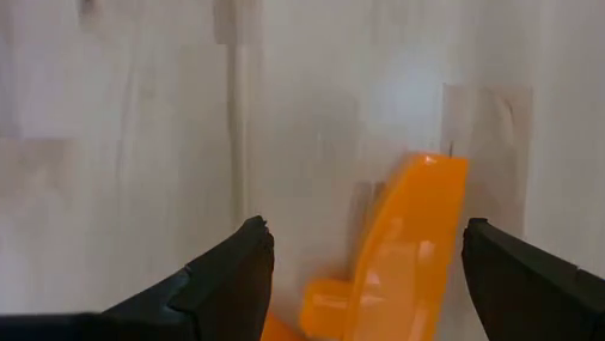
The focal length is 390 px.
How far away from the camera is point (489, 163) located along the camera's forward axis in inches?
7.14

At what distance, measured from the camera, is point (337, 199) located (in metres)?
0.190

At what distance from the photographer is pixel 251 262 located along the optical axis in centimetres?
8.5

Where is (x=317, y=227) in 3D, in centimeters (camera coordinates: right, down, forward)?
(0.8, 2.8, 19.2)

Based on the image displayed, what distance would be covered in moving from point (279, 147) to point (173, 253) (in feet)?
0.247

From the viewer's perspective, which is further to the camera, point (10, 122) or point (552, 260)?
point (10, 122)

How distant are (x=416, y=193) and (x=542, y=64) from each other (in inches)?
3.65

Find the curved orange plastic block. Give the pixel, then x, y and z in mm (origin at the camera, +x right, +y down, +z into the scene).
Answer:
[402,262], at (41, 38, 157)

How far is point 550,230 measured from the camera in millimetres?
182

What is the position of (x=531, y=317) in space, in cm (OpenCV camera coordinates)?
(4.4, 2.8, 7.1)

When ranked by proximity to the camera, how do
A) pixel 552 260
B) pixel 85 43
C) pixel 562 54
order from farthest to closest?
pixel 85 43 → pixel 562 54 → pixel 552 260

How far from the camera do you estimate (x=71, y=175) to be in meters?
0.200

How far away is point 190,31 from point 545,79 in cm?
17.1

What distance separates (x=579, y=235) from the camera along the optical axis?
0.593 ft

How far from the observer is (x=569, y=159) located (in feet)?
0.582

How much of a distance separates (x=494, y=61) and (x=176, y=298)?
174 millimetres

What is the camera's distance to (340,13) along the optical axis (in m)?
0.181

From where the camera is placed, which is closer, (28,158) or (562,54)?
(562,54)
